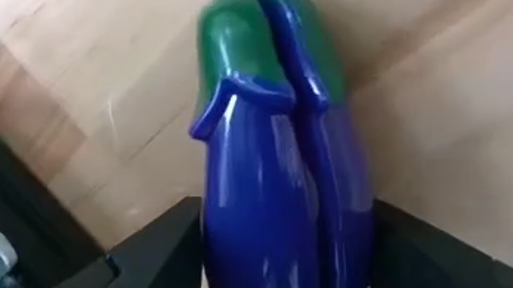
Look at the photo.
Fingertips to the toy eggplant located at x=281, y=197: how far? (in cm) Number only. 3.2
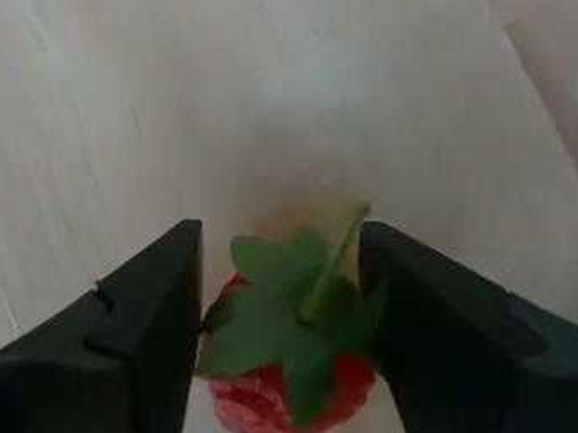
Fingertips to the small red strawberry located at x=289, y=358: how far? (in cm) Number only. 2.4
